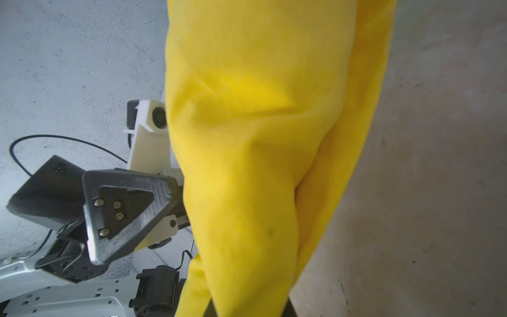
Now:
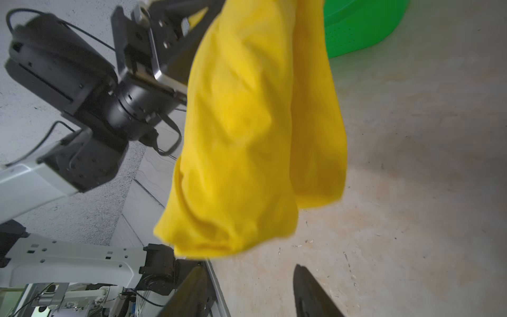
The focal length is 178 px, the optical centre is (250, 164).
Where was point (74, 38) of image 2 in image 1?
moved
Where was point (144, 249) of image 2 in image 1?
[137, 277]
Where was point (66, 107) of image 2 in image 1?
moved
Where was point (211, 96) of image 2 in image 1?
moved
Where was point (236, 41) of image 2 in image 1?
moved
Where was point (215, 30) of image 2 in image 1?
moved
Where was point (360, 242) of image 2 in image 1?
[356, 272]
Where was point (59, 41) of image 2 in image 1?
moved
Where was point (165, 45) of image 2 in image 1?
moved
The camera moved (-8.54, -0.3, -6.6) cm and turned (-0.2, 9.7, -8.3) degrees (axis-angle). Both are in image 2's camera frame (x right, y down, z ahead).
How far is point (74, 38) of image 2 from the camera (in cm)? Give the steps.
Match in image 1: it moved, so can't triangulate
Depth by eye ~ 17.5 cm
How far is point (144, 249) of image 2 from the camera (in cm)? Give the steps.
Match in image 1: (137, 277)
Lens distortion: small, but non-square pixels can throw off triangulation
Depth by eye ~ 38.8 cm
